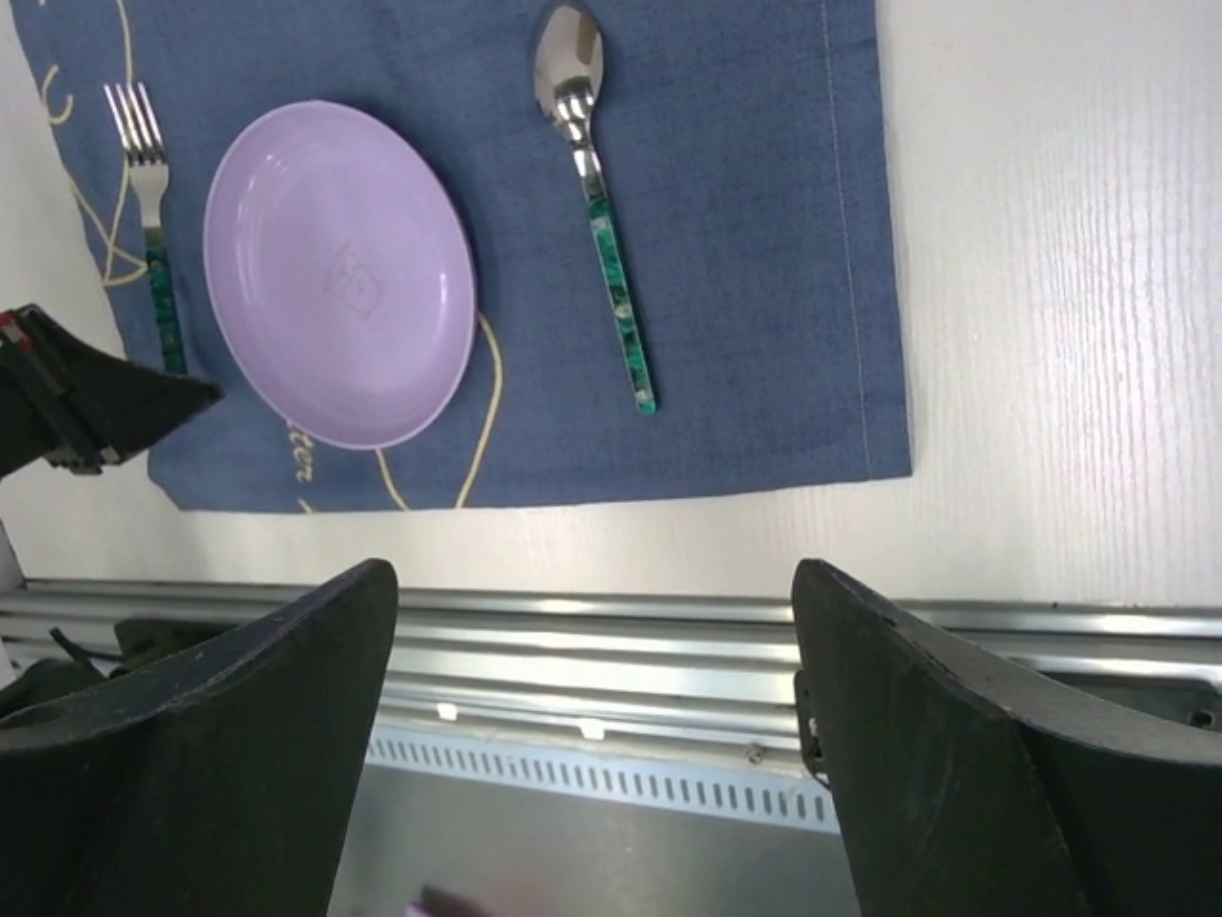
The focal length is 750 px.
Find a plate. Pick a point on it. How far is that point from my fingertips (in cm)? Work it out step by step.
Where the fingertips would meet: at (592, 566), depth ≈ 14.9 cm
Plate: at (337, 256), depth ≈ 45.9 cm
Forward = object depth - fingertip depth = 45.9 - 14.9 = 31.0 cm
Right of the fingertips ≈ -16.5 cm
Down from the fingertips ≈ -14.8 cm
Total distance = √(forward² + right² + down²) = √(31.0² + (-16.5)² + (-14.8)²) = 38.1 cm
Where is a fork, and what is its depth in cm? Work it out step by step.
Location: (128, 100)
Opposite edges: (126, 85), (184, 350)
Apparent size = √((184 - 126)² + (350 - 85)²) = 271 px
Real size ≈ 17.3 cm
Depth = focal length · real size / apparent size = 750 · 17.3 / 271 = 47.9 cm
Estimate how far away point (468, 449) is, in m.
0.468
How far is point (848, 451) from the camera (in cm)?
37.7
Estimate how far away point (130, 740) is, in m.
0.066
